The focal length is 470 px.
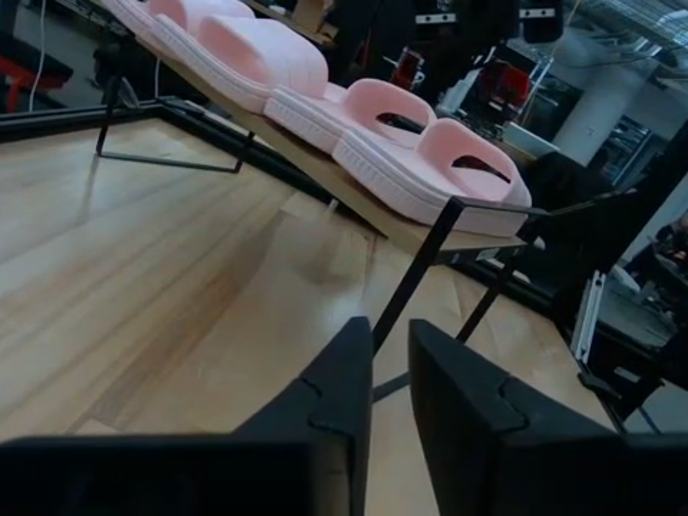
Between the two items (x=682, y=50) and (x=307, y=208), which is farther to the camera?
(x=682, y=50)

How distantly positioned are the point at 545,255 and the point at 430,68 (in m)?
0.413

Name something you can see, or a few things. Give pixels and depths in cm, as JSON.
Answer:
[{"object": "shelf", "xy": [360, 199], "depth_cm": 30.0}, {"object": "slides", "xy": [360, 99], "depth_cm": 44.2}]

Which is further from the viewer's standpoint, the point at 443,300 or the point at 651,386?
the point at 651,386

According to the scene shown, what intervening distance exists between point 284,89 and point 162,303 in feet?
0.627

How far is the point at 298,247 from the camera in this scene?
56.9cm

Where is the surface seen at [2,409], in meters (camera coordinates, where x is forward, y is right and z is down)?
(0.241, -0.178, 0.079)

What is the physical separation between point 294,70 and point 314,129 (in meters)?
0.088

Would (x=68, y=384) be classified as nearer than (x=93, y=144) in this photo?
Yes

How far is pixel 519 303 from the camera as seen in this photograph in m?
0.784

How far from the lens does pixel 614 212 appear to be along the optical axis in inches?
27.96

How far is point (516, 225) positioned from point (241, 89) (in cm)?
25.6

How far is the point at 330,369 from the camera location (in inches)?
3.02

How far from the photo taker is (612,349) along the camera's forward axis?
77.8 cm

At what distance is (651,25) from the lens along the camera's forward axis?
3911mm

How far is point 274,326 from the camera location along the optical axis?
41.0 centimetres

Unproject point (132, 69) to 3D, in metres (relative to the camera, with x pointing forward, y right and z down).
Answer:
(2.328, -1.058, -0.944)

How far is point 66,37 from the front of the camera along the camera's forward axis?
276.8 centimetres
